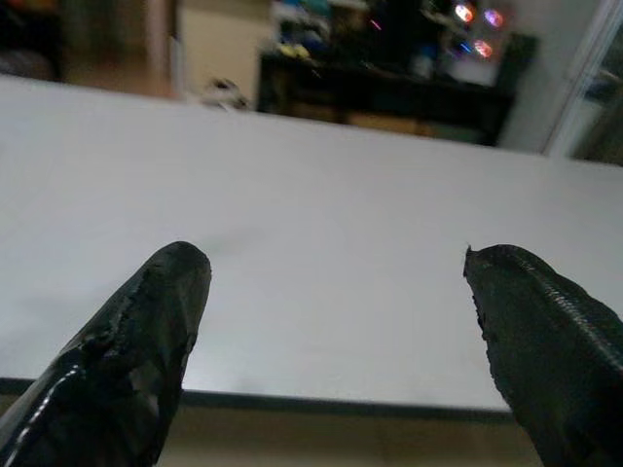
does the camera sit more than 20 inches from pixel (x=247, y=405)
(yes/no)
no
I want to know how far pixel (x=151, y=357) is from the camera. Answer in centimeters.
7 centimeters
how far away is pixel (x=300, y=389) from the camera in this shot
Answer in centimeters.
25 centimeters
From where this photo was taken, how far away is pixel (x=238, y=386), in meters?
0.24 meters
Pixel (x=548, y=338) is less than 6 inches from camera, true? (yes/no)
yes
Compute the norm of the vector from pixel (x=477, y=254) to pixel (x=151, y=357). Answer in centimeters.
8 centimeters
